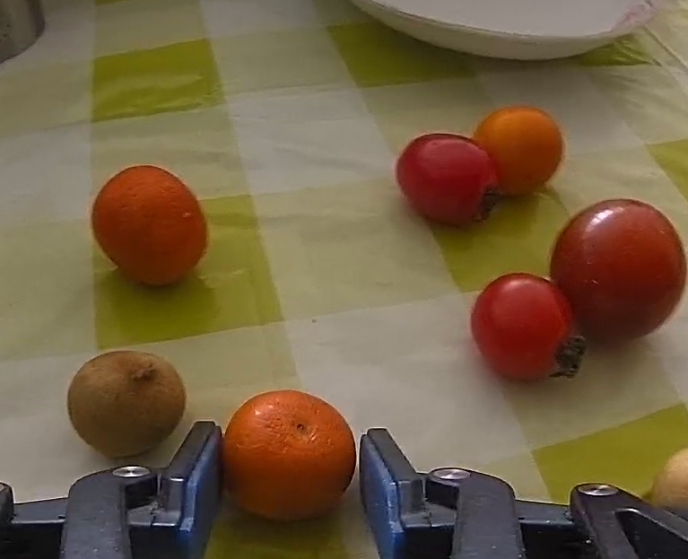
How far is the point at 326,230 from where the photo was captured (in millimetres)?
221

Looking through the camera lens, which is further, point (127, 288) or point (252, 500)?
point (127, 288)

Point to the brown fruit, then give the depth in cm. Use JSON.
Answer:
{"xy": [126, 404], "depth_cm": 14.9}

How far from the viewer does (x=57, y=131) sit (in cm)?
24.7

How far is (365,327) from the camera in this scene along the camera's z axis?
197 mm

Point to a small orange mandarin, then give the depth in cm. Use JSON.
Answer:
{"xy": [290, 453], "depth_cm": 13.4}

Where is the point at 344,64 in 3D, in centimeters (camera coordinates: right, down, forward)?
(0.1, -9.6, 28.7)

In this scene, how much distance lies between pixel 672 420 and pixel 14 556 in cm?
17.6

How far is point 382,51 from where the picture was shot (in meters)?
0.297

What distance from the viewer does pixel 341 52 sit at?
29.4 centimetres

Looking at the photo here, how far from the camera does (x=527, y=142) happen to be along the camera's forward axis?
0.734 feet

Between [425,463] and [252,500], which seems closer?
[252,500]

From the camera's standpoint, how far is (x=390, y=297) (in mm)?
204

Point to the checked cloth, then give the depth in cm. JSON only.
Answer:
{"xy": [155, 88], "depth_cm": 26.9}

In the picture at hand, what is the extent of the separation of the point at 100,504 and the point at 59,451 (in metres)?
0.080

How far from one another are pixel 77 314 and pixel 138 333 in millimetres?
21

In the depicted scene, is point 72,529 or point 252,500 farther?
point 252,500

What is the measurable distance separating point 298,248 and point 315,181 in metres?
0.033

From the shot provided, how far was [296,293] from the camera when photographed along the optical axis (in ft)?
0.665

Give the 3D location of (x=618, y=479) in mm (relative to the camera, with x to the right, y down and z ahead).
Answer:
(76, 54, 168)
